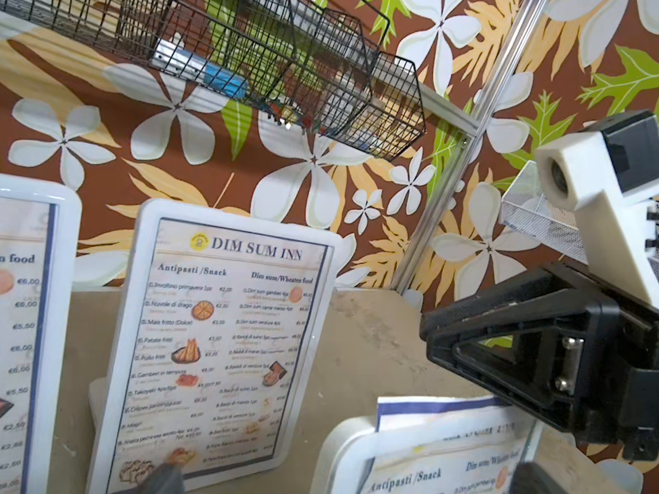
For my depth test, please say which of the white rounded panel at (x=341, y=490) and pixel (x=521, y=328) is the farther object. Pixel (x=521, y=328).
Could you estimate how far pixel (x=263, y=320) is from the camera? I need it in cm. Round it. Roughly 33 cm from the viewpoint.
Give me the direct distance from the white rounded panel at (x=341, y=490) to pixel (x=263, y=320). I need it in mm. Roughly 188 mm.
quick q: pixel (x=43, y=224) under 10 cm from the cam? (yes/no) No
